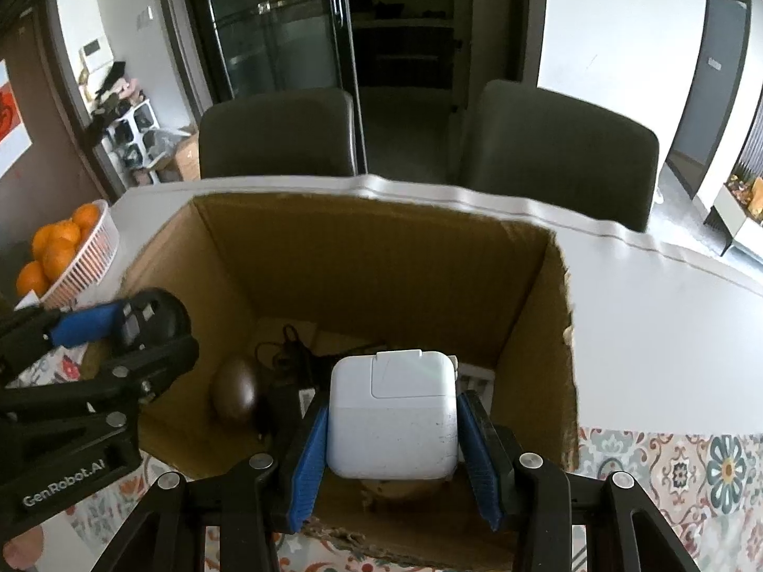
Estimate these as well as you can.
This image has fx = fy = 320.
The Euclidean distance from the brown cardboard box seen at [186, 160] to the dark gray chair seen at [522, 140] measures 162.1 centimetres.
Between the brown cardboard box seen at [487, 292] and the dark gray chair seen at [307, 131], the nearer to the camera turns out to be the brown cardboard box.
